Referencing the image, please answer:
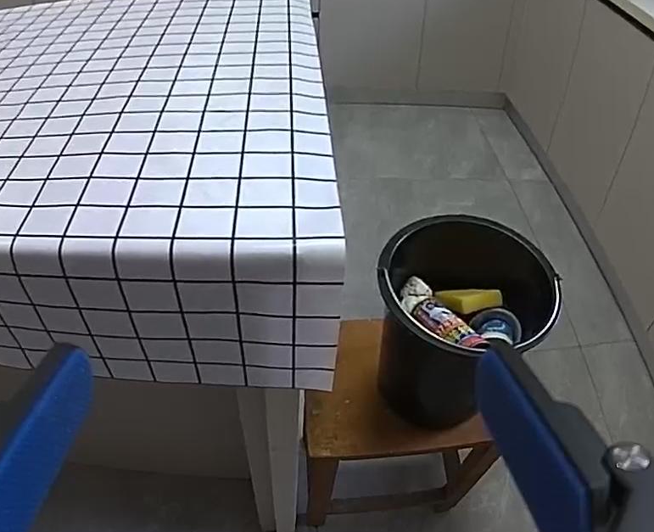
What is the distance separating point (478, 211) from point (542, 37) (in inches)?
28.51

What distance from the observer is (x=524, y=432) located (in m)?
0.094

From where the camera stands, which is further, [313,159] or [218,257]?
[313,159]

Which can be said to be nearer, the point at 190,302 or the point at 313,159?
the point at 190,302

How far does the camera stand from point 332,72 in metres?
2.053

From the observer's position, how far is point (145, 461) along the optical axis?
1.017 metres

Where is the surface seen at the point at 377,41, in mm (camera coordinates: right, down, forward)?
(216, -899, 1948)

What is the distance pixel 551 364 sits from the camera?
129.8cm

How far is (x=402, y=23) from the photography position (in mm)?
1892

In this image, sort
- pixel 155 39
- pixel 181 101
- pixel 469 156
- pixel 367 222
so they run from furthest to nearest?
pixel 469 156 > pixel 367 222 > pixel 155 39 > pixel 181 101

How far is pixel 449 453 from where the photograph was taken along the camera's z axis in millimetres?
1022

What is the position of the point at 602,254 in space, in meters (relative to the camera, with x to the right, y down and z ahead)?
(0.891, -0.014, 1.505)

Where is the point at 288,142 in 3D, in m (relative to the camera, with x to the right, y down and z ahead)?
(-0.035, -0.113, 0.468)

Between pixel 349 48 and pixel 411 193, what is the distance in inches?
27.24

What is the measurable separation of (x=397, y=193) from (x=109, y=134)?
1.379m

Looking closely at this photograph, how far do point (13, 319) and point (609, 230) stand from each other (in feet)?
5.166

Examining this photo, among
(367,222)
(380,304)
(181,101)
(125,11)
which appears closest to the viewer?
(181,101)

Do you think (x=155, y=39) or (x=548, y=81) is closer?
(x=155, y=39)

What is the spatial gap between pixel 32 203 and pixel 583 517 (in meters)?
0.443

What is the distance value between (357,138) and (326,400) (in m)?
1.405

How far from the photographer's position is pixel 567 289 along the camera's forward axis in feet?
4.863

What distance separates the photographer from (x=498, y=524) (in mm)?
1006

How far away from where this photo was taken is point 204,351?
0.444 m
